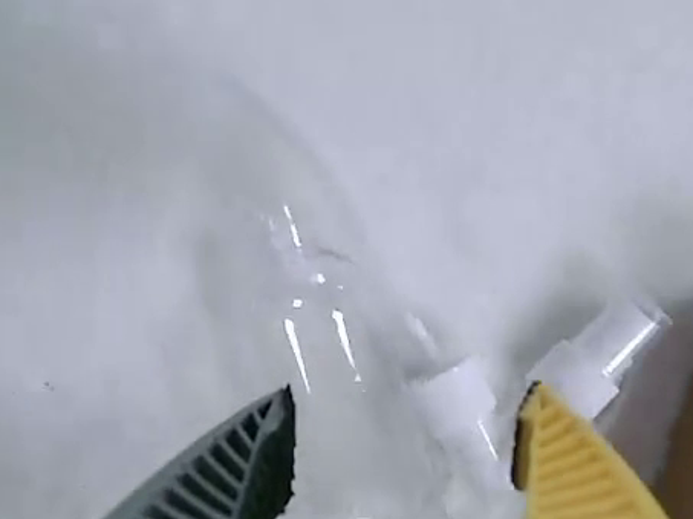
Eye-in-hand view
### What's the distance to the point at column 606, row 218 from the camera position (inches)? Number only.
8.7

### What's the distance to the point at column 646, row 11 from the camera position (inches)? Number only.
8.8

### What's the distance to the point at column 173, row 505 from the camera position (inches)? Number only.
3.7

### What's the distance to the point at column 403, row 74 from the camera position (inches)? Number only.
8.5

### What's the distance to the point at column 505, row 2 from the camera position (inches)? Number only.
8.6

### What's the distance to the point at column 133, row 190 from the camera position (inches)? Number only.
8.1

